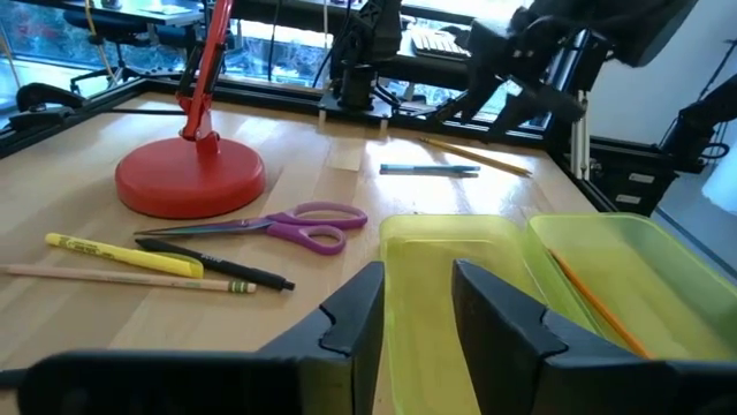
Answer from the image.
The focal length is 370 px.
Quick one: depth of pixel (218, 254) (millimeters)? 325 mm.
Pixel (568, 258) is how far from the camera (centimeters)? 38.3 cm.
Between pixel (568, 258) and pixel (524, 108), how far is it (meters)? 0.168 m.
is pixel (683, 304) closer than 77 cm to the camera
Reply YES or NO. YES.
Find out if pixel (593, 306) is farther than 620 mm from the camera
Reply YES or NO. NO.
